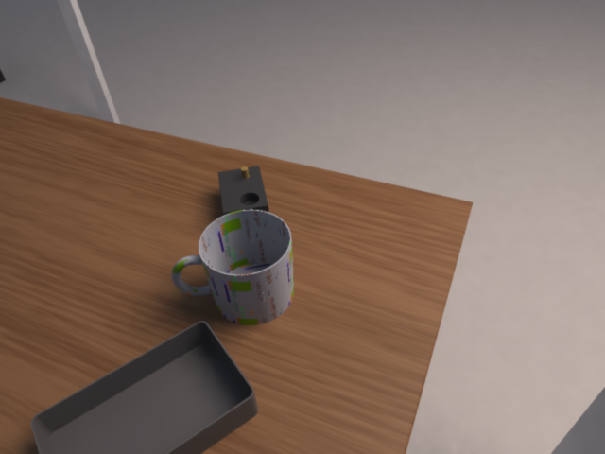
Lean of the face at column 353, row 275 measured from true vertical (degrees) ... 90
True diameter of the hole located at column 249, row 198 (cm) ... 2.7
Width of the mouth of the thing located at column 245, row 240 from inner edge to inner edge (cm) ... 9.6
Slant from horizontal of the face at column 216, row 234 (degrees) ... 89
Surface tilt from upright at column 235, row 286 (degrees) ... 1
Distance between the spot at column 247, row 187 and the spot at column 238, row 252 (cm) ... 11.4
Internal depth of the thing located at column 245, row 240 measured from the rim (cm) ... 8.5
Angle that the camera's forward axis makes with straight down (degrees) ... 47
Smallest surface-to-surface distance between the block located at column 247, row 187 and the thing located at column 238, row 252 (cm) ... 6.4
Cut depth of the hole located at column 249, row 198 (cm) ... 1.5
